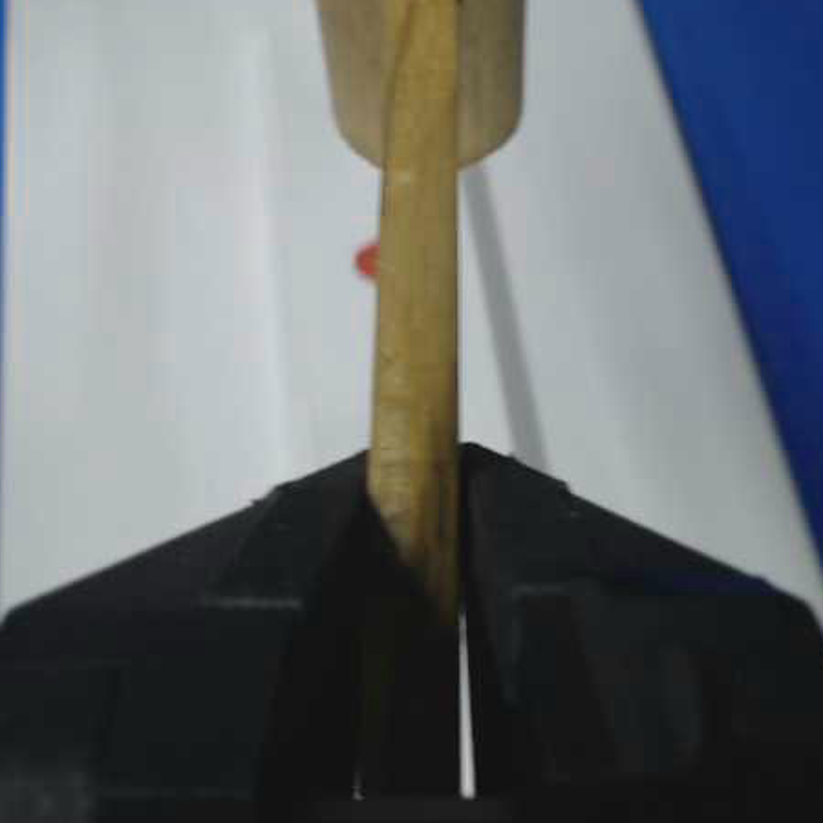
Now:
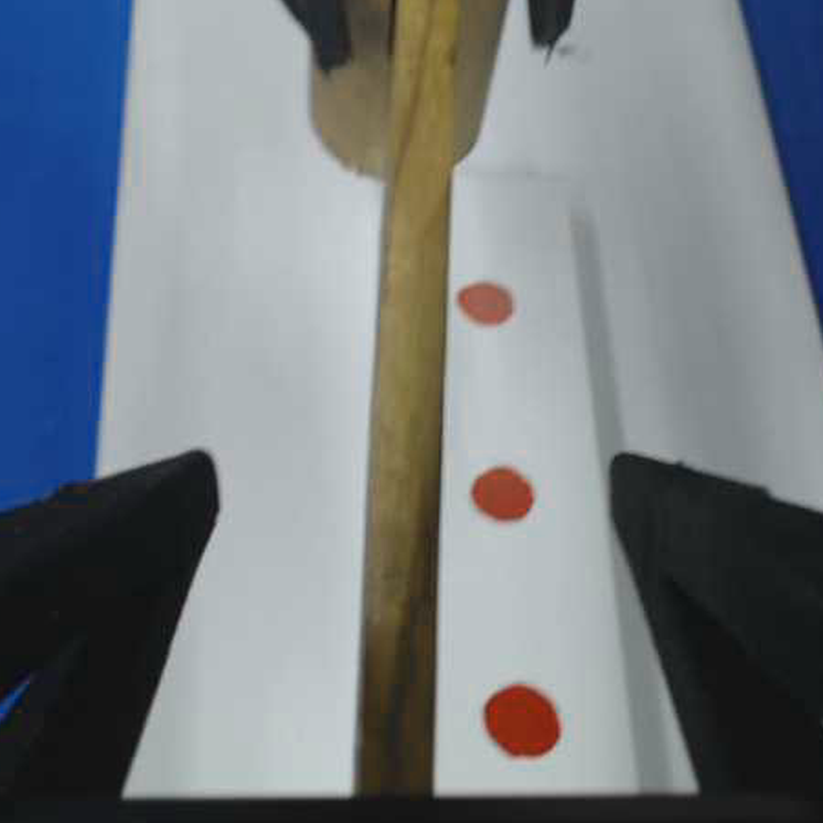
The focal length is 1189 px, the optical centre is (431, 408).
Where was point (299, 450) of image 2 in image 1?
[195, 270]
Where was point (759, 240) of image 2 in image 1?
[613, 71]
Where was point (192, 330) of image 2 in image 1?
[88, 175]
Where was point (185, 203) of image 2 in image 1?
[74, 70]
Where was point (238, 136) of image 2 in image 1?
[121, 12]
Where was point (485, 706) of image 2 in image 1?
hidden
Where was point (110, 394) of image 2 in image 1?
[13, 233]
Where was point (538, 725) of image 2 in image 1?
hidden
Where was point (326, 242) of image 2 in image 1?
[210, 95]
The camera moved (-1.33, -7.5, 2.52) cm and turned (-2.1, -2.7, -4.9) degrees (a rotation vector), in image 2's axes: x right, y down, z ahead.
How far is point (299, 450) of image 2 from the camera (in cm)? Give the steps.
Match in image 1: (195, 270)
Lens distortion: small
Corrected for the turn = (195, 270) rotated by (2.1, 2.7, 4.9) degrees = (266, 210)
Parallax in y = 210 - 450 = -240 px
Pixels from centre = 210 - 408 = -198 px
Depth = (focal length * move down - pixels from centre * move ahead) / parallax = (1189 * (-7.5) - (-198) * 2.52) / (-240) = (-8917.5 - (-498.96)) / (-240) = -8418.54 / (-240) = 35.1 cm
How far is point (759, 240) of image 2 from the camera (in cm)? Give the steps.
Match in image 1: (613, 71)
Lens distortion: small
Corrected for the turn = (613, 71) rotated by (2.1, 2.7, 4.9) degrees = (704, 40)
Parallax in y = 40 - 240 = -200 px
Pixels from centre = 40 - 408 = -368 px
Depth = (focal length * move down - pixels from centre * move ahead) / parallax = (1189 * (-7.5) - (-368) * 2.52) / (-200) = (-8917.5 - (-927.36)) / (-200) = -7990.14 / (-200) = 40.0 cm
